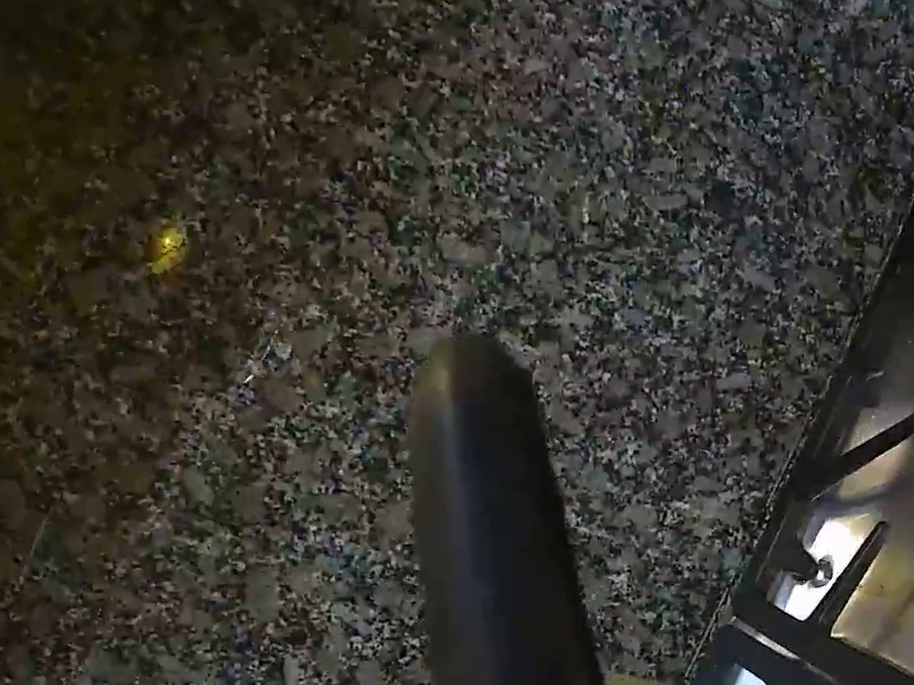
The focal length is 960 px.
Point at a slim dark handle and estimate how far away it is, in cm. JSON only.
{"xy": [515, 674], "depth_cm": 10.1}
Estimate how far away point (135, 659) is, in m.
0.479
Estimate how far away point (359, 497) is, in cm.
50.8
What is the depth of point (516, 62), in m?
0.526
